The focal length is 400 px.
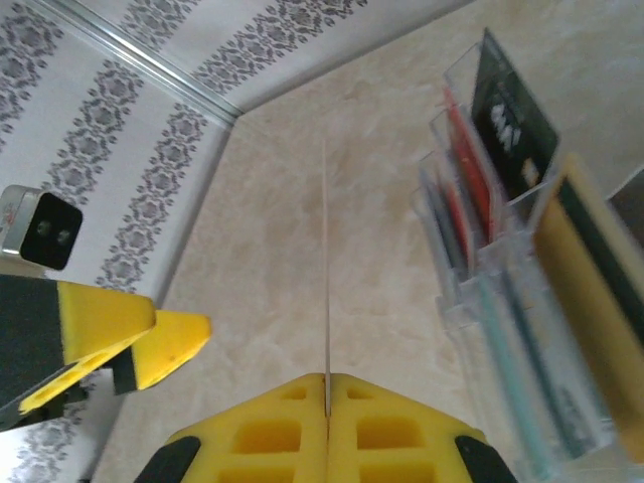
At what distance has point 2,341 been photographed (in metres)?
0.153

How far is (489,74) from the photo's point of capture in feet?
0.628

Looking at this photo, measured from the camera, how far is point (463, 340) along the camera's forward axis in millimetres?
257

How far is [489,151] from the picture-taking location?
204 millimetres

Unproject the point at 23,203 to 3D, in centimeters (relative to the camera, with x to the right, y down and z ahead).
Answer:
(-17.0, -2.4, 22.2)

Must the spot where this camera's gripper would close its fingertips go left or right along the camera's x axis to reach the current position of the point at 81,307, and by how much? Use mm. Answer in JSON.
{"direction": "left", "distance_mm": 100}

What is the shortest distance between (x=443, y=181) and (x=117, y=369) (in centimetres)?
24.3

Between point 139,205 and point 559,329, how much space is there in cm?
73.3

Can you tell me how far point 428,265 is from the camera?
30.0 centimetres

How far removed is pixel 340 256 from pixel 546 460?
0.853 ft

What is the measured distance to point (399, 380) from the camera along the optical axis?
28.1 centimetres

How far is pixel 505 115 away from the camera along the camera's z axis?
0.179 m

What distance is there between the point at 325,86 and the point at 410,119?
203mm

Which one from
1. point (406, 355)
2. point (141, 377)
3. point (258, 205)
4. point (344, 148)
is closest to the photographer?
point (141, 377)

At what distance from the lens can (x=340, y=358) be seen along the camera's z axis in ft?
1.090

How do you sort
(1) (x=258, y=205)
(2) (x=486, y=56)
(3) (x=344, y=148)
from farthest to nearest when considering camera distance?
(1) (x=258, y=205) > (3) (x=344, y=148) > (2) (x=486, y=56)

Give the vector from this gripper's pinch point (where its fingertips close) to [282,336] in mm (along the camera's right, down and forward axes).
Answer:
(-41, 57, 310)

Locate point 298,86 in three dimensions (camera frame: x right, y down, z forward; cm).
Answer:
(-3.7, -24.9, 61.5)

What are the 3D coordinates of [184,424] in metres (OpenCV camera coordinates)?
(-0.169, 0.220, 0.484)

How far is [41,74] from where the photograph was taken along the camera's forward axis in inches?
24.62

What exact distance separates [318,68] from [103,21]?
38.0 cm

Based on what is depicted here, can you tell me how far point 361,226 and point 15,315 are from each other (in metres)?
0.275

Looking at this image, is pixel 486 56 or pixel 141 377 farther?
pixel 141 377

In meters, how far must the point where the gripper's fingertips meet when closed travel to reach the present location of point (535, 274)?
0.098

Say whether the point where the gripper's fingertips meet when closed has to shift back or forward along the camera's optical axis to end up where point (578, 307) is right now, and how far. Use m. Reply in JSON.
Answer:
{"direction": "forward", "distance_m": 0.044}

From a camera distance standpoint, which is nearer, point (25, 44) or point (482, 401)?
point (482, 401)

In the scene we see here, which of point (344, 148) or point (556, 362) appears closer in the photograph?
point (556, 362)
